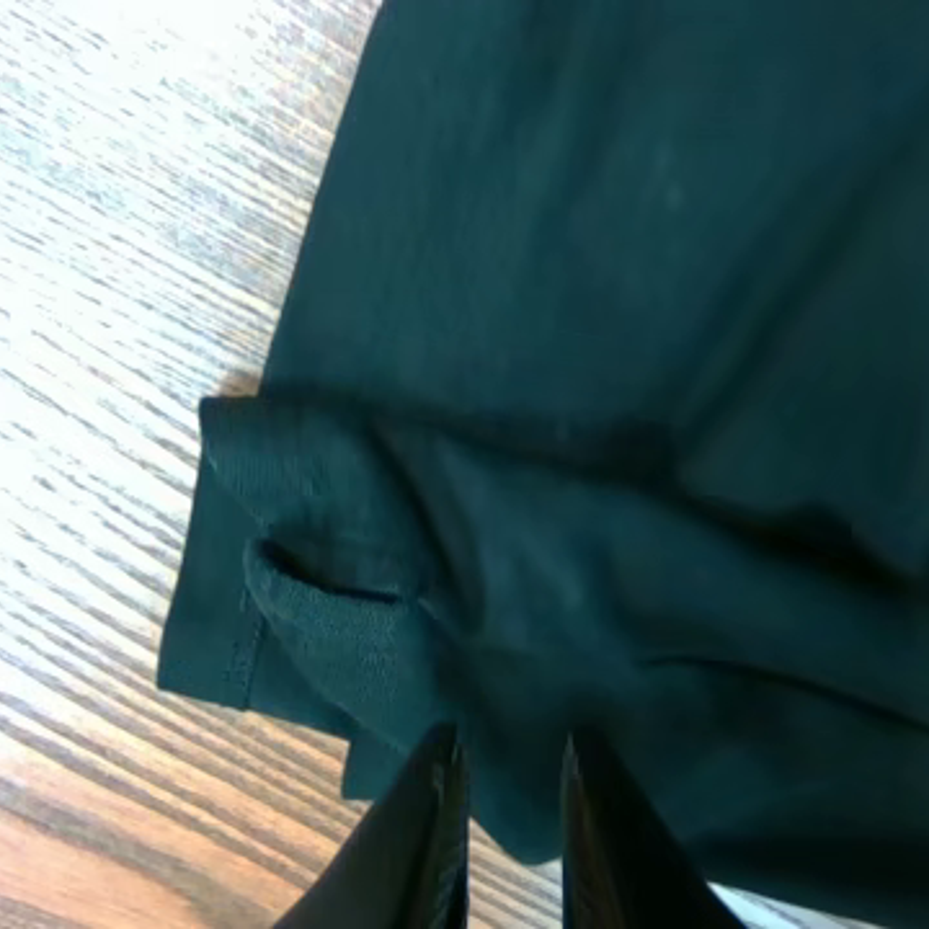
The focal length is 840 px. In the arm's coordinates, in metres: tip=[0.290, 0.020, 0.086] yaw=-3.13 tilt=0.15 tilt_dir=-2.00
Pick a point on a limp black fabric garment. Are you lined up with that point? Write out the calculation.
Limp black fabric garment: at (783, 452)
Going straight down, the gripper lands at: (491, 486)
Offset right in the image ≈ 0.065 m
Offset up in the image ≈ 0.006 m
Image right, in the arm's axes = (cos(yaw), sin(yaw)) = (cos(-3.13), sin(-3.13)) = (-1.000, -0.012)
Image up, in the arm's axes = (-sin(yaw), cos(yaw)) = (0.012, -1.000)
Move = offset right · image right + offset up · image up = 0.065 · (-1.000, -0.012) + 0.006 · (0.012, -1.000) = (-0.065, -0.007) m
Target = tip + move = (0.290, 0.020) + (-0.065, -0.007) = (0.225, 0.013) m
Length of the move = √((-0.065)² + (-0.007)²) = 0.065 m
Lined up (within 0.02 m)? 0.065 ≥ 0.02, so no
